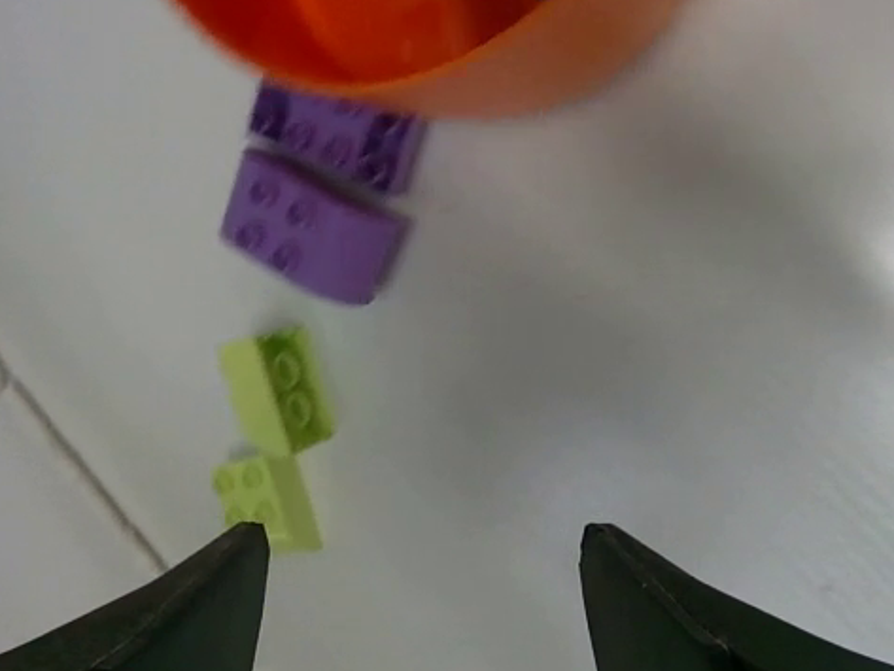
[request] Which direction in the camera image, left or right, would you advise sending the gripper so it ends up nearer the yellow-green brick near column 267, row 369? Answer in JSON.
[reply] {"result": "left"}
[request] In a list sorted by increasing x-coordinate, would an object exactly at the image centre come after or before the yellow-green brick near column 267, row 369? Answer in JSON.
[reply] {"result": "after"}
